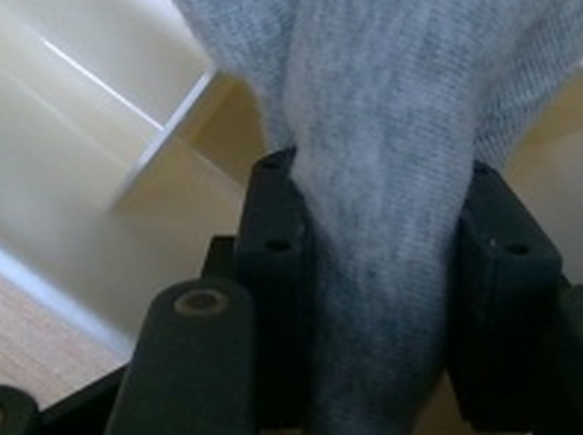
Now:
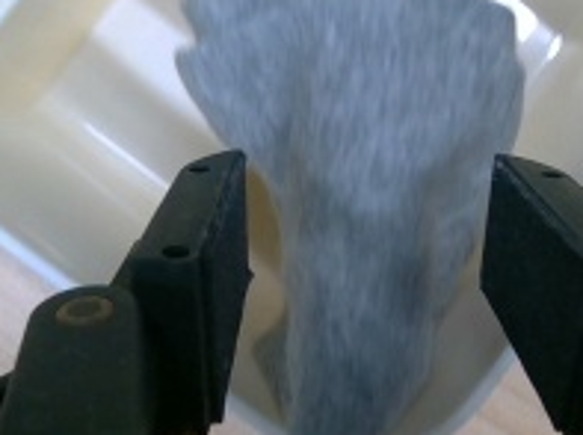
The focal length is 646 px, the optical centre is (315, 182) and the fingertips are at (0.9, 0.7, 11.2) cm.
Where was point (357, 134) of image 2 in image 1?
[399, 3]
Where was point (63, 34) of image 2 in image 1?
out of view
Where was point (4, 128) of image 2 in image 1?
out of view
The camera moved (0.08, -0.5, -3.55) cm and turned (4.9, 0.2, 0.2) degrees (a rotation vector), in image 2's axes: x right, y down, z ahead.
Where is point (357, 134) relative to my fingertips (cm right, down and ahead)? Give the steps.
Match in image 1: (399, 3)
Lens distortion: small
Corrected for the turn = (399, 3) rotated by (-4.9, -0.2, -0.2) degrees = (395, 61)
Shift in y = 61 - 134 = -73 px
Pixels from centre = 61 - 182 = -121 px
Depth = (focal length * move down - pixels from centre * move ahead) / shift = (646 * (-0.5) - (-121) * (-3.55)) / (-73) = (-323 - 429.55) / (-73) = -752.55 / (-73) = 10.3 cm
Right of the camera = (x - centre x) * depth / focal length = (357 - 315) * 10.3 / 646 = 0.7 cm
Down from the camera = (y - centre y) * depth / focal length = (134 - 182) * 10.3 / 646 = -0.8 cm
Offset = (right, down, depth) - fingertips = (0.7, -0.8, 10.3) - (0.9, 0.7, 11.2) = (-0.2, -1.5, -0.9) cm
Would the fingertips close on that exact spot? maybe
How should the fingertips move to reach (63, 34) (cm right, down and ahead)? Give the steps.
Match in image 1: out of view, so can't triangulate
Depth: about 16.4 cm
Right of the camera = (x - centre x) * depth / focal length = (63 - 315) * 16.4 / 646 = -6.4 cm
Down from the camera = (y - centre y) * depth / focal length = (34 - 182) * 16.4 / 646 = -3.8 cm
Offset = (right, down, depth) - fingertips = (-6.4, -3.8, 16.4) - (0.9, 0.7, 11.2) = (-7.3, -4.5, 5.2) cm
Would the fingertips close on that exact spot? no
